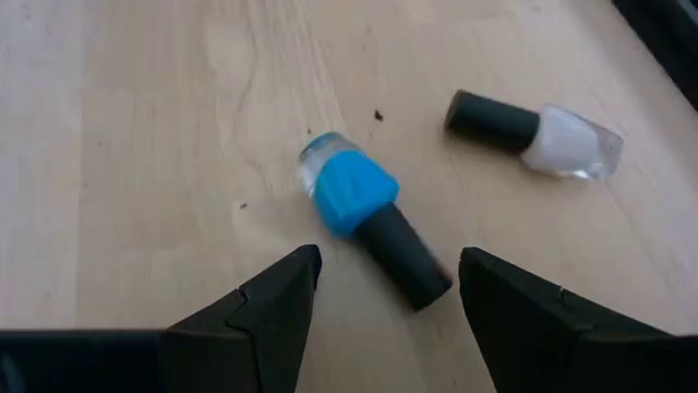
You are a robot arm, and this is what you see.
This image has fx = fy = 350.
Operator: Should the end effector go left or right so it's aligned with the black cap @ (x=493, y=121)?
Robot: right
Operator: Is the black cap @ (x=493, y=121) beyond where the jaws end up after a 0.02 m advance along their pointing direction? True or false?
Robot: true
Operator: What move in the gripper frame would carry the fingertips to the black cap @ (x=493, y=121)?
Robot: right 0.043 m, then up 0.037 m, then forward 0.039 m
